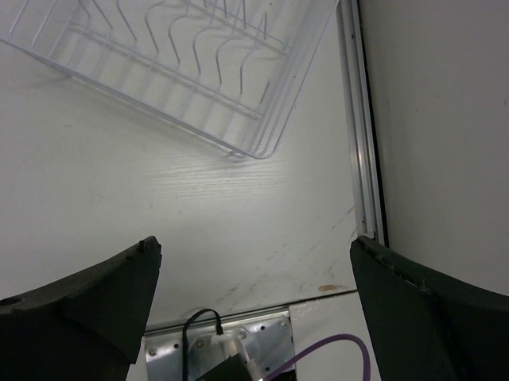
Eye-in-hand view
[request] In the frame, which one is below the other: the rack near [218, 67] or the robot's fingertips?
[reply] The robot's fingertips
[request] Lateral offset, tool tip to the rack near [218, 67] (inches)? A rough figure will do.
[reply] Left by 2 inches
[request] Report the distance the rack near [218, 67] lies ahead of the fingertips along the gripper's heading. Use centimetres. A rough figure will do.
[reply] 35 centimetres
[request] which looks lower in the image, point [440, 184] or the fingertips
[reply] The fingertips
